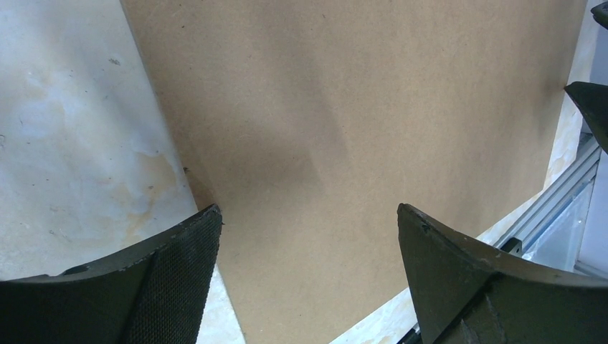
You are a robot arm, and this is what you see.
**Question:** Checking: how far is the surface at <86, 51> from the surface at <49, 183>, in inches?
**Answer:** ~2.0 inches

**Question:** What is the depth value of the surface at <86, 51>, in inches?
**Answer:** ~4.2 inches

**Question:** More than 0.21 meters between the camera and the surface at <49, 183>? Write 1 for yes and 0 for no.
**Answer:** 0

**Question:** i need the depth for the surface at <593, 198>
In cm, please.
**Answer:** ~49.3 centimeters

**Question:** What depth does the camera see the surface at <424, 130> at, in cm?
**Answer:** ~21.9 centimeters

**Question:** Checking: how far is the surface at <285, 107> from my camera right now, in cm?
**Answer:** ~15.5 centimeters

